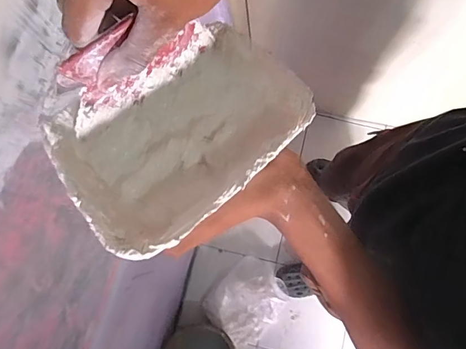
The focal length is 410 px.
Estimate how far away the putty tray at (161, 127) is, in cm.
30.1
